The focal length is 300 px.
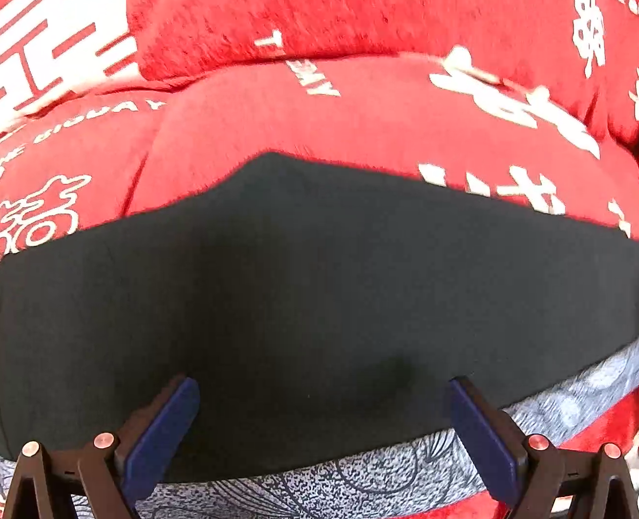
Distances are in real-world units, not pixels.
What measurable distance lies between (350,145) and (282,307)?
0.15m

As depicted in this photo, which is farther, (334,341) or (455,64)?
(455,64)

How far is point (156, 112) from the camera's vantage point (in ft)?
1.01

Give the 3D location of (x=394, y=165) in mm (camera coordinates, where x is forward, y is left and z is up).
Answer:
(219, -57, 73)

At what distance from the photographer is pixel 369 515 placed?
10.2 cm

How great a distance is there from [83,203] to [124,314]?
0.16 metres

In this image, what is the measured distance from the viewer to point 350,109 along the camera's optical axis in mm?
264

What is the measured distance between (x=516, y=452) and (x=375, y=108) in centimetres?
29.4

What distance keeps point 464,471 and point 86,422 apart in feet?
0.66

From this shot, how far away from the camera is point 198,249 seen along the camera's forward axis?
15.1 cm

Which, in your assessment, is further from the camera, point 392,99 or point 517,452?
point 392,99

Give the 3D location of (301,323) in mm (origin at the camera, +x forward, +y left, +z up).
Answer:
(137, 9, -30)

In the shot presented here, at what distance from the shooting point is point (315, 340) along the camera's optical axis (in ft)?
0.44

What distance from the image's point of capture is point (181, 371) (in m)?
0.12

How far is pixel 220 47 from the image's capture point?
0.973ft

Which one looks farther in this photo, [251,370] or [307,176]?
[307,176]

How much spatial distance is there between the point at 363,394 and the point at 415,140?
21.4cm

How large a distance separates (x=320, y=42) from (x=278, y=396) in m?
0.39

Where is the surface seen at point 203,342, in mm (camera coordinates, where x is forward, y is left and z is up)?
(131, 55, -38)

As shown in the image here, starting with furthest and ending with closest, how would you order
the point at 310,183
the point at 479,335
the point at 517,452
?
the point at 310,183
the point at 479,335
the point at 517,452

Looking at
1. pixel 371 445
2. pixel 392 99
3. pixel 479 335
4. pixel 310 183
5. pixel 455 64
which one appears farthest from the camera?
pixel 455 64

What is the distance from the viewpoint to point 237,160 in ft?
0.72

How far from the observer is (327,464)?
4.37 inches
